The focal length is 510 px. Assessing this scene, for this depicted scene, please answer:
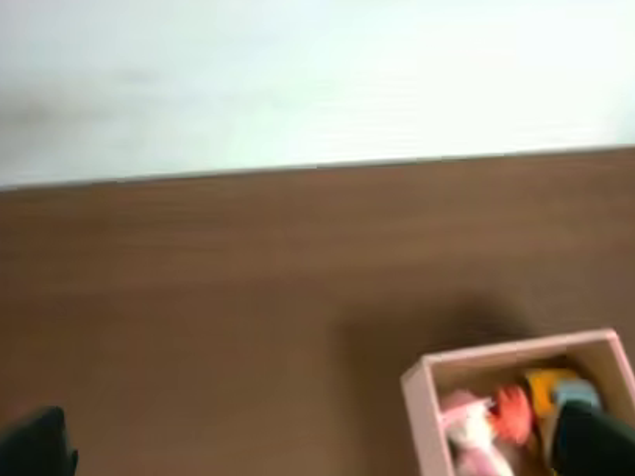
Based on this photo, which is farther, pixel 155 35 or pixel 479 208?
pixel 479 208

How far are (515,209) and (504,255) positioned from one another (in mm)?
69

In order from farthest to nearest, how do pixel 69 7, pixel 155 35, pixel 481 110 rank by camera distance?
pixel 481 110 > pixel 155 35 > pixel 69 7

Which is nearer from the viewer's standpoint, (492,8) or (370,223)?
(492,8)

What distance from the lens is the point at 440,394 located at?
53.3 cm

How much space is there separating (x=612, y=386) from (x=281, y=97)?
0.439m

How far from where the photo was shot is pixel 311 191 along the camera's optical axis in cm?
65.2

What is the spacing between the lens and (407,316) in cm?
57.9

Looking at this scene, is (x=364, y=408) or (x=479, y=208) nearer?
(x=364, y=408)

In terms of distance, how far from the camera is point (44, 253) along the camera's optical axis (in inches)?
23.74

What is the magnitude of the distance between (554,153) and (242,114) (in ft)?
1.397

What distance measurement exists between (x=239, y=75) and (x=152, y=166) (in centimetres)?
18.9

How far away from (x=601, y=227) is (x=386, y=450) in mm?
394

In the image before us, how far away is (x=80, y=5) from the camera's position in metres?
0.434

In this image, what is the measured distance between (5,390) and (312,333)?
332 millimetres

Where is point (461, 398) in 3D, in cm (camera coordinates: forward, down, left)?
(50.1, 16.1, -14.4)

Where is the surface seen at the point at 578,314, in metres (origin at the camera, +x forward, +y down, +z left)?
(0.586, 0.089, -0.304)

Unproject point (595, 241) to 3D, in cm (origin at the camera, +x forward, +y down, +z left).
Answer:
(63.1, 0.4, -34.8)

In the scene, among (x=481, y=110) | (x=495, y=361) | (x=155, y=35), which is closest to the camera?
(x=155, y=35)

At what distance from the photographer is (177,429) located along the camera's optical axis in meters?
0.516

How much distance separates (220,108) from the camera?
56.0 centimetres

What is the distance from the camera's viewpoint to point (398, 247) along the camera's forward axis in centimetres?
61.9

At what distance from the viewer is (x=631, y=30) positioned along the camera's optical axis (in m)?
0.516
